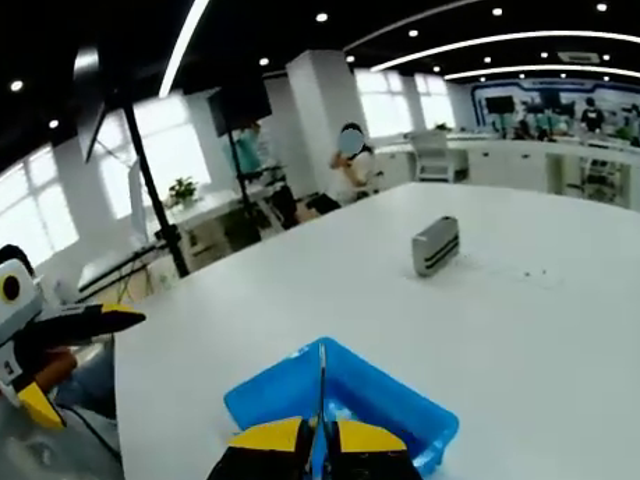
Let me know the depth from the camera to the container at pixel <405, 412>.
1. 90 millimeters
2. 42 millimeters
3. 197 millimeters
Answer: 3
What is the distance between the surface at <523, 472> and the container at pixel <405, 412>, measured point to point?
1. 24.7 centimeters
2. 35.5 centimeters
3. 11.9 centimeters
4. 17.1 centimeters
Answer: 3
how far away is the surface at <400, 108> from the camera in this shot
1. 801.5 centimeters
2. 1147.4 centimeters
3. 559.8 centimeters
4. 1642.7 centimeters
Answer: 3
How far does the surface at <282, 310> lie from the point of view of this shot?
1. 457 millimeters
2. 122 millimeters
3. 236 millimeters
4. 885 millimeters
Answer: 1
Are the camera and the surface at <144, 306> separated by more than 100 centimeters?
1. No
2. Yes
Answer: 1
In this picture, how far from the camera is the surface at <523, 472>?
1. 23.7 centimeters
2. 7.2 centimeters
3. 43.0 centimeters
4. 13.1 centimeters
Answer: 4
